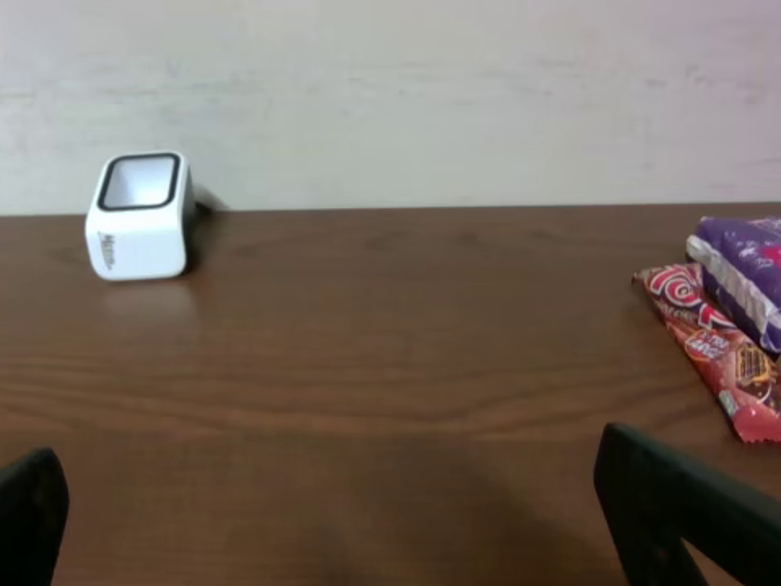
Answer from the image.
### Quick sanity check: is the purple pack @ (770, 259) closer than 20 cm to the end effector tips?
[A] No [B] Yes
A

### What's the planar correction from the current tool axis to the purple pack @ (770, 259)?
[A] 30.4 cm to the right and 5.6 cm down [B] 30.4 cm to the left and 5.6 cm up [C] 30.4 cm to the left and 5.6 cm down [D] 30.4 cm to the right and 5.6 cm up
A

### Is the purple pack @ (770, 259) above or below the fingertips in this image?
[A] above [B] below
A

